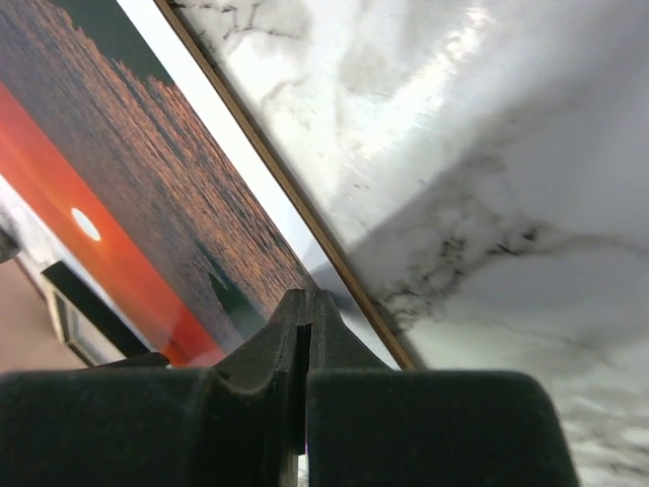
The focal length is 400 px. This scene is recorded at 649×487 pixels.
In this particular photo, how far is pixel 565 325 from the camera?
0.336 ft

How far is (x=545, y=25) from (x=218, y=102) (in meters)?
0.090

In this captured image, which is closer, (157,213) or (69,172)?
(157,213)

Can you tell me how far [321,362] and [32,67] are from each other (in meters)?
0.207

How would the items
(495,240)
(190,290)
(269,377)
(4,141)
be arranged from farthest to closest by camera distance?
(4,141) → (190,290) → (495,240) → (269,377)

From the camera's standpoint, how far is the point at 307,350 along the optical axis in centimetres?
9.2

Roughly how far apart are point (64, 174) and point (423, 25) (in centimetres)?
24.7

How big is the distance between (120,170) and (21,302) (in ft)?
1.571

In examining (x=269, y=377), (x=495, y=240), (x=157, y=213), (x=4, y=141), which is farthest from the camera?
(x=4, y=141)

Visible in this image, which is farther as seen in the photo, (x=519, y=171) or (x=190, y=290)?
(x=190, y=290)

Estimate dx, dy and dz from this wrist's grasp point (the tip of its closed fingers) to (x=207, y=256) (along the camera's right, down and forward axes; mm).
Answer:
(-52, -15, 44)

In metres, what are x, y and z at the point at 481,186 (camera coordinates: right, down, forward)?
(0.036, -0.014, 0.093)

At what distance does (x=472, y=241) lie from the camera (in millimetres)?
103

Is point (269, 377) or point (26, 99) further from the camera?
point (26, 99)

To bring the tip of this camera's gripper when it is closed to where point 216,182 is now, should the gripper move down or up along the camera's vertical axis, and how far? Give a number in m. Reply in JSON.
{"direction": "up", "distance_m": 0.044}

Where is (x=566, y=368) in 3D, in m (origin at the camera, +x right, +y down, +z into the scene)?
(0.067, 0.035, 0.111)

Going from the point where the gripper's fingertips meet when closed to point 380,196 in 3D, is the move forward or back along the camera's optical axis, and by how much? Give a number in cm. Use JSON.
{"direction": "back", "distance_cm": 3.8}

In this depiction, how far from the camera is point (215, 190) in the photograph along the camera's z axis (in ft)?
0.509

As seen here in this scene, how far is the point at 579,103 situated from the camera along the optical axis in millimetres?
72

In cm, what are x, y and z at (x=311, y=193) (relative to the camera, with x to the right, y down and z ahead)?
(-0.5, -1.7, 12.7)

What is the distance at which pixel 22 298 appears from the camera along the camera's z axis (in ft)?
1.764

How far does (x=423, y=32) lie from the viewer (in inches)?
3.16

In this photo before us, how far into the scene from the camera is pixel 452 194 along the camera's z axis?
98 millimetres

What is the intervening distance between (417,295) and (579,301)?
1.77 inches

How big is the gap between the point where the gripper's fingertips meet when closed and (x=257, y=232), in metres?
0.033

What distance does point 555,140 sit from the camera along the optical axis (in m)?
0.078

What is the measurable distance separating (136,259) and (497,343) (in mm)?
225
